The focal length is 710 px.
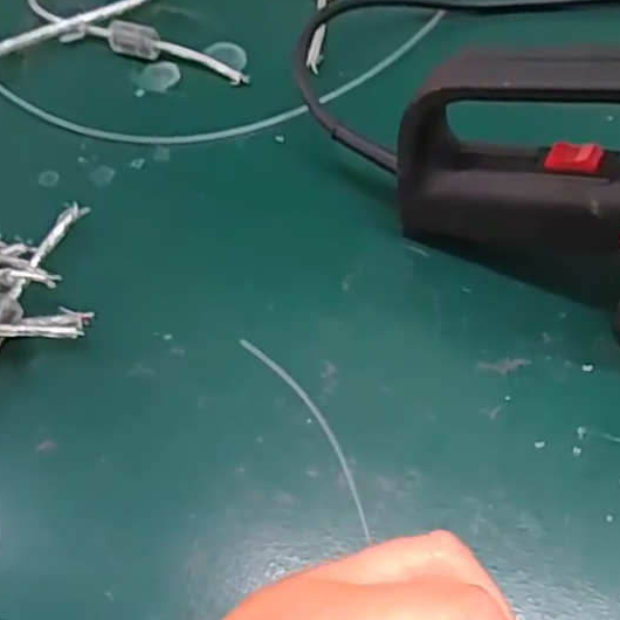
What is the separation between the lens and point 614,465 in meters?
0.29

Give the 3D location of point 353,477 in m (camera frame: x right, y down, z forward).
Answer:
(0.020, 0.074, 0.306)

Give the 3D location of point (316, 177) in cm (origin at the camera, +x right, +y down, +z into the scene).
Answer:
(0.6, -6.6, 40.1)

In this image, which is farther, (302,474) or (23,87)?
(23,87)

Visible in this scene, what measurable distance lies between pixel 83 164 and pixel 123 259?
7.2 cm

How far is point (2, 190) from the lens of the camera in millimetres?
424

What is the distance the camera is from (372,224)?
380mm

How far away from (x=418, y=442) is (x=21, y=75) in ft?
1.05

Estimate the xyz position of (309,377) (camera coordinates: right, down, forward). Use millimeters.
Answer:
(1, 33, 337)

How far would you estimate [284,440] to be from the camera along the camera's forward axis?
1.051ft

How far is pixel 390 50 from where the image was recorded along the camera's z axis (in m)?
0.45

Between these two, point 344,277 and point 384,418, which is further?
point 344,277

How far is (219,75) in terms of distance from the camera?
0.45 m

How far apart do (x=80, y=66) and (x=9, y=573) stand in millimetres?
292

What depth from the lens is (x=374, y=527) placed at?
0.954 feet

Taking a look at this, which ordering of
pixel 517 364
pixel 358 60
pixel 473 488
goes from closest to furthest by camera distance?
pixel 473 488 < pixel 517 364 < pixel 358 60

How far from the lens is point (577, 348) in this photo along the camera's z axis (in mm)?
327

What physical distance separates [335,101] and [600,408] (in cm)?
22.8

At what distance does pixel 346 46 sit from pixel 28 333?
0.24 meters

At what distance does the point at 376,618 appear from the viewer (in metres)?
0.13

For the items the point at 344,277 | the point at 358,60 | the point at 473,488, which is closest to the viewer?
the point at 473,488

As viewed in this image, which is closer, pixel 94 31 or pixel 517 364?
pixel 517 364

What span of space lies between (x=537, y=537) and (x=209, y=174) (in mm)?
256
